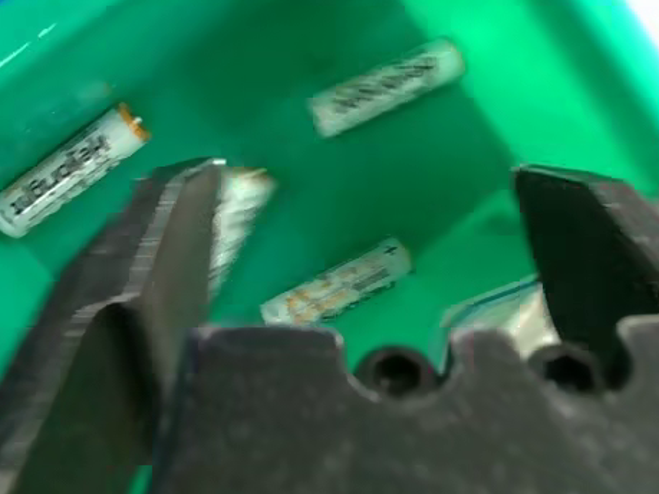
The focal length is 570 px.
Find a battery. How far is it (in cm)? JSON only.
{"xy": [114, 137], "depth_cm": 17.1}
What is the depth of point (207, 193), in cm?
9.6
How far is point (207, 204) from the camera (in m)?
0.096
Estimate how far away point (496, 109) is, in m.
0.186
